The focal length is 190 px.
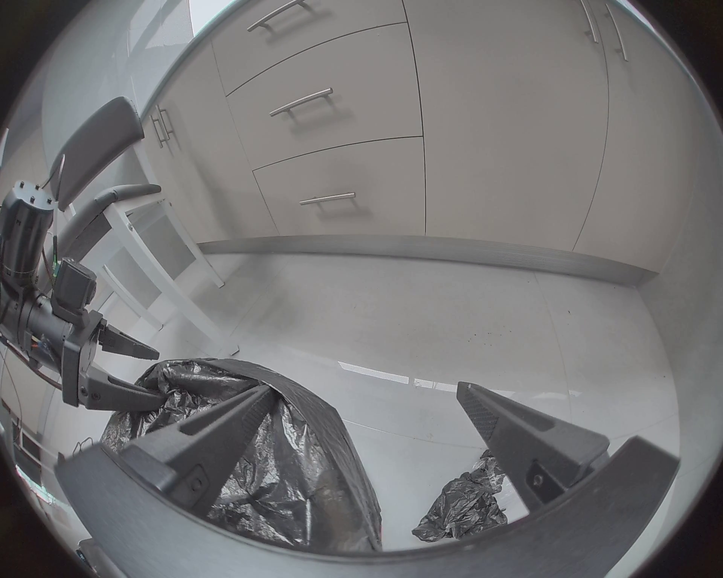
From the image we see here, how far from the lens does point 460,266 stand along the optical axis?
0.513 meters

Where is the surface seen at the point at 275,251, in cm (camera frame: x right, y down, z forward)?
(-35.9, -15.4, 76.6)

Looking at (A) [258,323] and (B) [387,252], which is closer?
(A) [258,323]

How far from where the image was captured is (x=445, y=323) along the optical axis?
1.292ft

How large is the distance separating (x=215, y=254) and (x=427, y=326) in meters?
1.115

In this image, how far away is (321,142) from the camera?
1.167 feet

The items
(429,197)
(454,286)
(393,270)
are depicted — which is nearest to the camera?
(429,197)

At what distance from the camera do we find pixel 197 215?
2.163 feet

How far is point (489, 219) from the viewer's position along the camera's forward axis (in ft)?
1.179

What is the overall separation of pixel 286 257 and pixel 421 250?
0.491m

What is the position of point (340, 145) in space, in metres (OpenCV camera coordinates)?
(-0.045, -0.301, 0.352)

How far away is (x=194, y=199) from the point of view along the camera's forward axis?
0.590m

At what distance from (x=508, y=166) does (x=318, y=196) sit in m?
0.428

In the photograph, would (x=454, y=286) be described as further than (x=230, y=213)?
No

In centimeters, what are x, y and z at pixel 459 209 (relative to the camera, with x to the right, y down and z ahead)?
(20.8, -16.9, 37.0)

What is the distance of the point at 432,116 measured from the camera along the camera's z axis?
26.3cm

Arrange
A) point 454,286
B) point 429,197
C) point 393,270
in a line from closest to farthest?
point 429,197, point 454,286, point 393,270

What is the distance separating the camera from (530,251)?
1.310 ft

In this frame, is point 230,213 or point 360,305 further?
point 230,213

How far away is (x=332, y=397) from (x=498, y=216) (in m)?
0.492

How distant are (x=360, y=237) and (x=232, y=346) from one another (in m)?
0.465

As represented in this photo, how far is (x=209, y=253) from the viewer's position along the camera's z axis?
961 mm

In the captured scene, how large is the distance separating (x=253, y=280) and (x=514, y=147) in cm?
80.9
